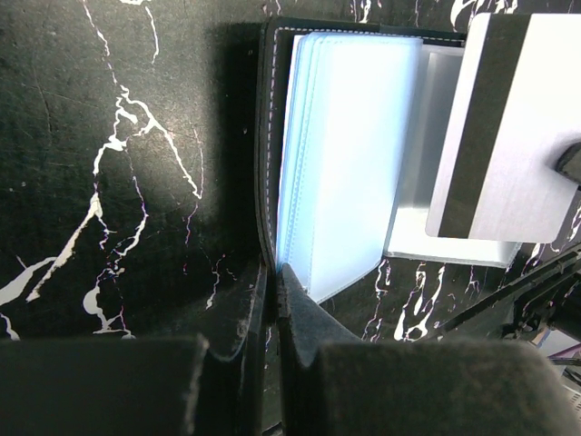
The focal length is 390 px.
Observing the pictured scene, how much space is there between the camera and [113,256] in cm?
12.0

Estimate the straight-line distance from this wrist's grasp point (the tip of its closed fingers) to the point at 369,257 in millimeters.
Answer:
49

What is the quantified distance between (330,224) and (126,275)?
73mm

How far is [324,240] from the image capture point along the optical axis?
0.145 metres

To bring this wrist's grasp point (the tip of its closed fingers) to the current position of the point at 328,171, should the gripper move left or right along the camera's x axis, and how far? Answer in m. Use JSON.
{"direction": "right", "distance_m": 0.021}

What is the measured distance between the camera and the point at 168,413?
31mm

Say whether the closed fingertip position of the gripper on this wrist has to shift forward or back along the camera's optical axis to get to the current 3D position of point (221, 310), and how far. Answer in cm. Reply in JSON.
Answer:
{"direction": "back", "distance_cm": 5.4}

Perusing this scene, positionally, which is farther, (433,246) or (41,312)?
(433,246)

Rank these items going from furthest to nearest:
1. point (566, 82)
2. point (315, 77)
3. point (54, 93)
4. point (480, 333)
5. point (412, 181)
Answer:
point (480, 333)
point (412, 181)
point (566, 82)
point (315, 77)
point (54, 93)

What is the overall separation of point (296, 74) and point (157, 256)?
0.238ft

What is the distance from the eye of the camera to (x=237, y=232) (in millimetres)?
145

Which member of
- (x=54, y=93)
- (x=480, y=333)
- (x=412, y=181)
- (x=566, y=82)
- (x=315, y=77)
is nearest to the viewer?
(x=54, y=93)

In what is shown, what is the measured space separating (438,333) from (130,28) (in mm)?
285

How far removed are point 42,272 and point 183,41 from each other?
77 millimetres

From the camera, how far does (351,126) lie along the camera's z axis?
13.4cm

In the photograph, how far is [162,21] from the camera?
0.102 meters

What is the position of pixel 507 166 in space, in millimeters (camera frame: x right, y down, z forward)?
(83, -20, 153)

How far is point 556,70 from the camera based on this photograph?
0.136m

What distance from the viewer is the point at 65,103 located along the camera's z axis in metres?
0.097

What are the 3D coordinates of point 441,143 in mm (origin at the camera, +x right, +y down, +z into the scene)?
(62, -30, 163)

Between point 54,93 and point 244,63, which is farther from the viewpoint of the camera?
point 244,63

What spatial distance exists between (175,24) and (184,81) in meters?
0.015

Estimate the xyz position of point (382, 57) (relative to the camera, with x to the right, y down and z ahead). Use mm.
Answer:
(30, -53, 131)

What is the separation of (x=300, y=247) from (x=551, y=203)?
0.340 feet

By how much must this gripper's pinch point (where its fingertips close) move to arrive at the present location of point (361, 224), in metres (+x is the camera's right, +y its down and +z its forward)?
(0.036, -0.016, 0.011)

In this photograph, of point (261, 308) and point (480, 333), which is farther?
point (480, 333)

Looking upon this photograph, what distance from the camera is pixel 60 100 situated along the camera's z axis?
0.314 ft
